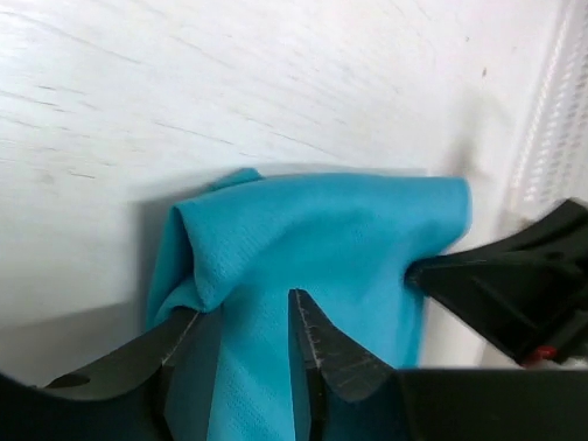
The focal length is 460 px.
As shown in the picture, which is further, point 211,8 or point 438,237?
point 438,237

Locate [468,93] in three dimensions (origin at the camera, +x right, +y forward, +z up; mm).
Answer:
(125, 340, 90)

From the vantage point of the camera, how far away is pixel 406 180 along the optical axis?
9.83 inches

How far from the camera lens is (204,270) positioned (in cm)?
12.9

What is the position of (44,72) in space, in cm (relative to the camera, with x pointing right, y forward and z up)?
(-5.4, 9.7, 3.2)

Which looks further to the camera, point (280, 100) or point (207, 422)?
point (280, 100)

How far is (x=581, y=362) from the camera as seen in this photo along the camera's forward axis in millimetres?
290

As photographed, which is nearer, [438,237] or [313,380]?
[313,380]

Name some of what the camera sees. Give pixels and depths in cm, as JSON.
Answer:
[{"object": "teal cloth", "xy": [335, 237], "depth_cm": 19.7}]

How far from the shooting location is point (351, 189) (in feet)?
0.644

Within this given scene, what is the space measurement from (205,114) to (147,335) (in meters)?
0.070

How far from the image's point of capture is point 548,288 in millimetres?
288

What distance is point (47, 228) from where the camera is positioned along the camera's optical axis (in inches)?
4.14

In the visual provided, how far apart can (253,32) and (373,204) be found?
0.097 m

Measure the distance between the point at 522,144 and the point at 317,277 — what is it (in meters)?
0.401

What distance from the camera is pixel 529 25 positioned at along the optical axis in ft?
1.399

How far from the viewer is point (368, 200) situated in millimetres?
207

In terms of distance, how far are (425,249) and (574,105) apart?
1.005 ft
